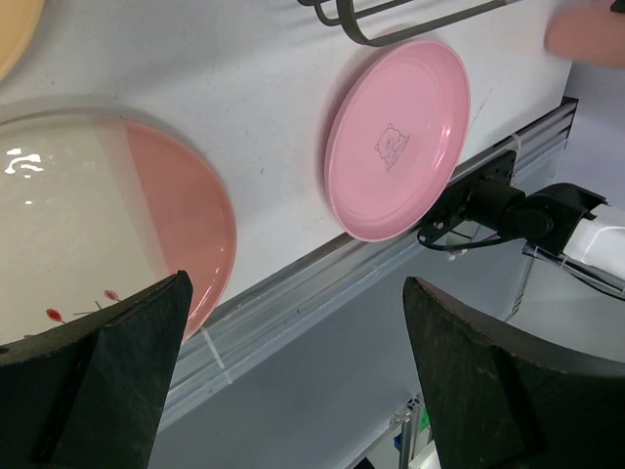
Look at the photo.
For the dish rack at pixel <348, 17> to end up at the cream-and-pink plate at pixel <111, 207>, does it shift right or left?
left
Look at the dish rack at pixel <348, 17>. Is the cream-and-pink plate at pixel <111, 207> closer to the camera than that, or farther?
farther
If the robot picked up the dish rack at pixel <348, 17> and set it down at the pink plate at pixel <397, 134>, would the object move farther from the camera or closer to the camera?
farther
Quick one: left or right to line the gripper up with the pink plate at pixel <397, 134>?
right
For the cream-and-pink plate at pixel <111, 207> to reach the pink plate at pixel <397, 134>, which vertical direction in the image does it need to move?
up
